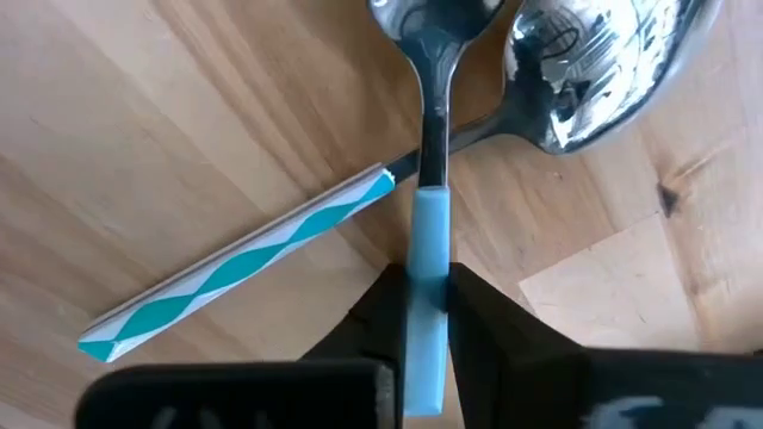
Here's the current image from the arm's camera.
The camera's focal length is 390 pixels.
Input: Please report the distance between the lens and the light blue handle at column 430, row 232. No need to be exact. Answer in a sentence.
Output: The light blue handle at column 430, row 232 appears at a camera distance of 92 mm.
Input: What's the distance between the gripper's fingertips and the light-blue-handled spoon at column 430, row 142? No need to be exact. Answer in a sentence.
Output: From the fingertips, the distance to the light-blue-handled spoon at column 430, row 142 comes to 42 mm.
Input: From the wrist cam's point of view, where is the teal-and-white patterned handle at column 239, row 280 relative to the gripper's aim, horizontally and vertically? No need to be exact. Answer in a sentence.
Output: Centering the claw on the teal-and-white patterned handle at column 239, row 280 means moving it 53 mm left and 0 mm down.
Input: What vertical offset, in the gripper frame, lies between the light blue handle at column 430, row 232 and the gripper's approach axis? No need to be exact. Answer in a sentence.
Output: In the tool frame, the up-or-down offset from the tool line to the light blue handle at column 430, row 232 is 19 mm up.
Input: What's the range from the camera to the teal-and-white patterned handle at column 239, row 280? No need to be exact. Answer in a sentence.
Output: The z-distance from the camera to the teal-and-white patterned handle at column 239, row 280 is 109 mm.
